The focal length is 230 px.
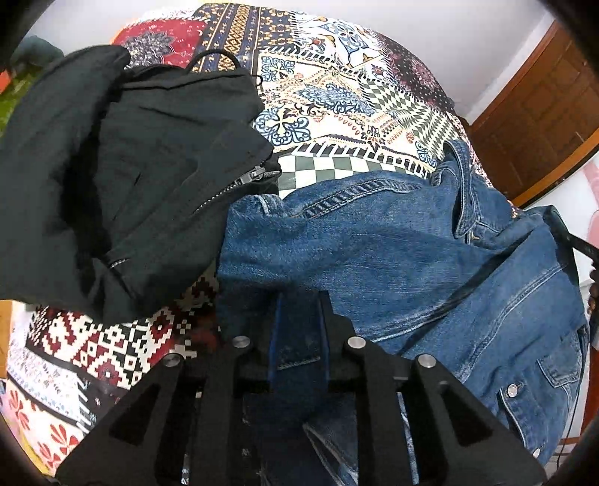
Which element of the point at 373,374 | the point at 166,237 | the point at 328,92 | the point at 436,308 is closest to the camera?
the point at 373,374

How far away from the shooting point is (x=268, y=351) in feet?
0.239

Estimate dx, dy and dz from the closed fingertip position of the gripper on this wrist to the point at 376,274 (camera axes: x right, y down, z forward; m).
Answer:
(0.046, -0.015, 0.003)

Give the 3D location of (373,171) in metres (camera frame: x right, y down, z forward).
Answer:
(0.057, -0.054, 0.167)

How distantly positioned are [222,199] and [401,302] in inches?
4.83

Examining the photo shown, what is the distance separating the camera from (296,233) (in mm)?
111

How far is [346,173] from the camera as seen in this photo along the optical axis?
0.535ft

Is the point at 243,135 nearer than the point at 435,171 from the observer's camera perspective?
Yes

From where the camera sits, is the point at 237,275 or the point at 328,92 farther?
the point at 328,92

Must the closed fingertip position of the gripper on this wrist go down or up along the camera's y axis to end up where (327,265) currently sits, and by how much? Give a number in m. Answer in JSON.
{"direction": "up", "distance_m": 0.022}

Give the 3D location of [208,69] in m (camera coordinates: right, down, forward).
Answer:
(-0.114, -0.215, 0.210)

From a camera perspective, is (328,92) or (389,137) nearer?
(389,137)

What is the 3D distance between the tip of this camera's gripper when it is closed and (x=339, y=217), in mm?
54

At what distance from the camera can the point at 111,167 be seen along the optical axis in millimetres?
92

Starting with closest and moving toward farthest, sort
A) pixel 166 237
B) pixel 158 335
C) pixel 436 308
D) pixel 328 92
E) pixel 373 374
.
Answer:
1. pixel 373 374
2. pixel 166 237
3. pixel 158 335
4. pixel 436 308
5. pixel 328 92

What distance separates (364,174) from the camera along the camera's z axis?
0.531 ft

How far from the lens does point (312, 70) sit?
0.266 meters

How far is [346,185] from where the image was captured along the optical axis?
0.151 meters

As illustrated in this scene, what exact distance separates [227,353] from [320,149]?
153 mm

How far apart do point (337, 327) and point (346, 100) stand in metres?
0.234

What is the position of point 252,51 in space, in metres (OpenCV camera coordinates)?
(-0.068, -0.271, 0.240)

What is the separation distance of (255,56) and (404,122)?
0.232 m

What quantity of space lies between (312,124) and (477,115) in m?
2.185

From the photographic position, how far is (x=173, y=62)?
0.184m

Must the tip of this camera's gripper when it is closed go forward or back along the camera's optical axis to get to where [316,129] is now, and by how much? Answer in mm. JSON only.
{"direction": "forward", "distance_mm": 43}

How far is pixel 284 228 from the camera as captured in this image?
107 millimetres
